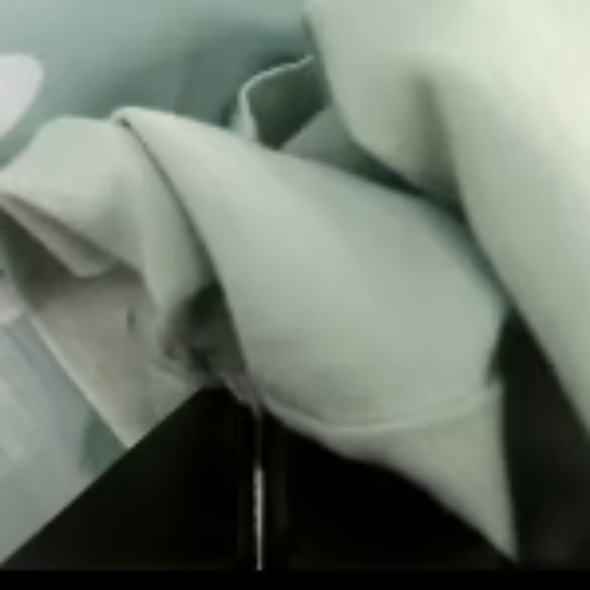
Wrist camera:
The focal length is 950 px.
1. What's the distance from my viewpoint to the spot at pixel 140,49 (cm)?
~15.3 centimetres.
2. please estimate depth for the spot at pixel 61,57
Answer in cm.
~14.3 centimetres.
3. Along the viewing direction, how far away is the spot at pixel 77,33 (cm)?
~14.3 centimetres.
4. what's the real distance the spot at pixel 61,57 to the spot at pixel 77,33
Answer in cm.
~0.4 centimetres.
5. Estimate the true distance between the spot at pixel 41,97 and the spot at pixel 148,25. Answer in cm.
~2.1 centimetres.
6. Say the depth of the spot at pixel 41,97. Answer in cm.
~14.5 centimetres.
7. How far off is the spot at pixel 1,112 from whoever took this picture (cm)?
~14.2 centimetres.
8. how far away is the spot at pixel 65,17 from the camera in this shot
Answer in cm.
~14.0 centimetres.
